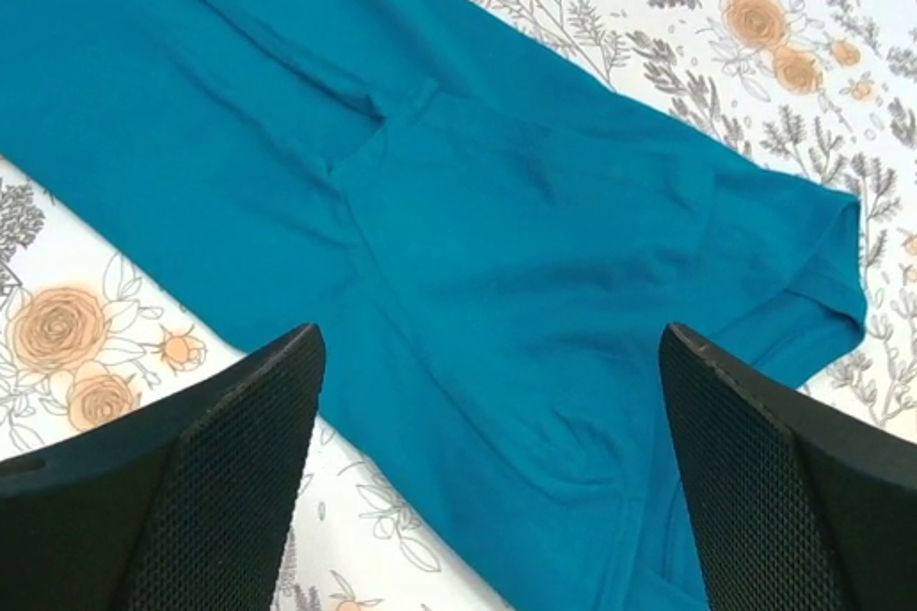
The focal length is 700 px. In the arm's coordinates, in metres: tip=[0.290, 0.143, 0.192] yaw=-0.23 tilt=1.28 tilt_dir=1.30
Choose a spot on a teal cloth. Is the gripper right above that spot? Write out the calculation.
Teal cloth: at (311, 137)
Going straight down, the gripper lands at: (443, 446)
Offset right in the image ≈ -0.072 m
Offset up in the image ≈ 0.151 m
Image right, in the arm's axes = (cos(yaw), sin(yaw)) = (cos(-0.23), sin(-0.23)) = (0.974, -0.228)
Image up, in the arm's axes = (-sin(yaw), cos(yaw)) = (0.228, 0.974)
Move = offset right × image right + offset up × image up = -0.072 × (0.974, -0.228) + 0.151 × (0.228, 0.974) = (-0.036, 0.163) m
Goal = tip + move = (0.290, 0.143) + (-0.036, 0.163) = (0.254, 0.306) m
Length of the move = √((-0.036)² + 0.163²) = 0.167 m
Lined up (within 0.02 m)? 0.167 ≥ 0.02, so no
